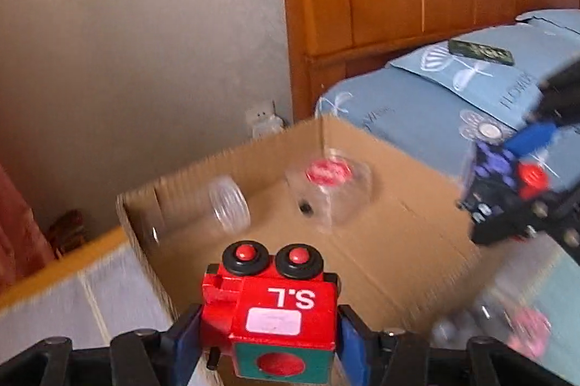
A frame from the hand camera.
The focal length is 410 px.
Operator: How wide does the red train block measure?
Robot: Measured across, the red train block comes to 1.8 inches.
